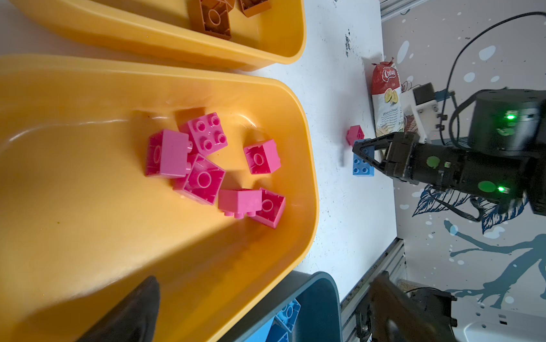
Check whether the distance from the camera to point (x=405, y=336) is below 6 in. Answer yes or no.
Yes
Check whether the distance from the camera to point (x=371, y=238) is below 50 in. Answer yes or no.
Yes
Check whether the distance from the camera to point (x=434, y=221) is below 10 in. Answer yes or no.
No
Check whether the distance from the camera to point (x=369, y=314) is below 42 in. Answer yes or no.
Yes
Check whether the distance from the camera to point (x=366, y=201) is below 9 in. Answer yes or no.
No
Check whether the distance from the camera to point (x=15, y=236) is below 2.1 in. Answer yes or no.
No
What's the z-distance of point (x=10, y=287) from the camera (inches)?
Roughly 4.6 in
